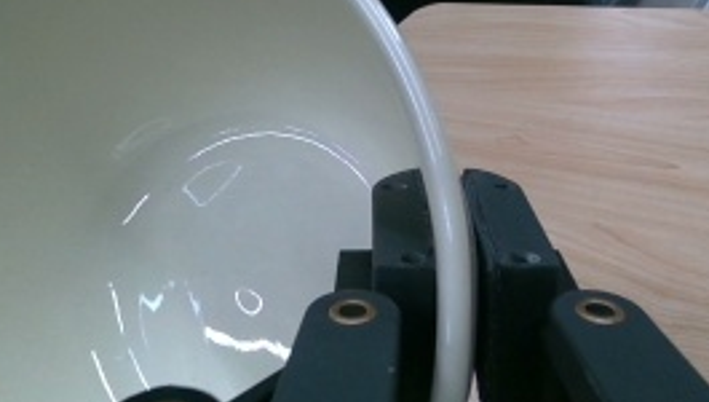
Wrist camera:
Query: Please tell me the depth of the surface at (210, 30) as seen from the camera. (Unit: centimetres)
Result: 15.5 centimetres
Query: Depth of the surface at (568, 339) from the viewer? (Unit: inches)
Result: 2.6 inches
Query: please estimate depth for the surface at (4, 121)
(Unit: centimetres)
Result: 17.2 centimetres
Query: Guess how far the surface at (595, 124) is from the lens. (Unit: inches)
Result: 14.2 inches
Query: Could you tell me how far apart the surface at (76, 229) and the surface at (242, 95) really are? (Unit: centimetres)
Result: 6.6 centimetres
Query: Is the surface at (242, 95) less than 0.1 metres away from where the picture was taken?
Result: no
